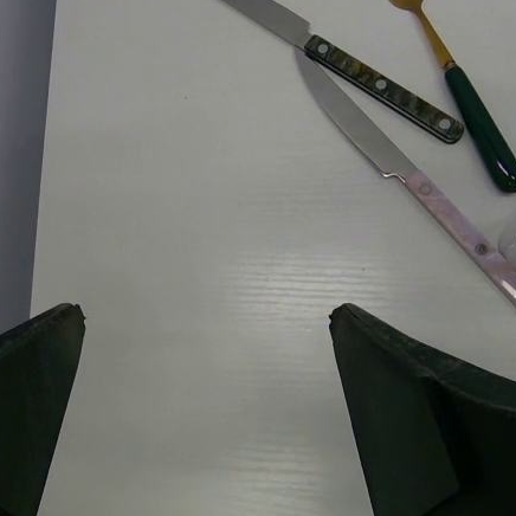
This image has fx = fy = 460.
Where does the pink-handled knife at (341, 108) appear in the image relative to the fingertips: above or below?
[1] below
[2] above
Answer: 2
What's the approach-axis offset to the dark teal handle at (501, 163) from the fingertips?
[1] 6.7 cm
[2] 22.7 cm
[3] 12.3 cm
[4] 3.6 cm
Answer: 3
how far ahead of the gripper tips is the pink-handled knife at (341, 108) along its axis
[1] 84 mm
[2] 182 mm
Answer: 2
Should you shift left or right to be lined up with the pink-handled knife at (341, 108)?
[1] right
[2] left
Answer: 1
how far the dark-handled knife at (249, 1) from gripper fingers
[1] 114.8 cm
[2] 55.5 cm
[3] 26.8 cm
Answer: 3
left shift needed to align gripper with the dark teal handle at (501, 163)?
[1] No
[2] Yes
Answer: 1
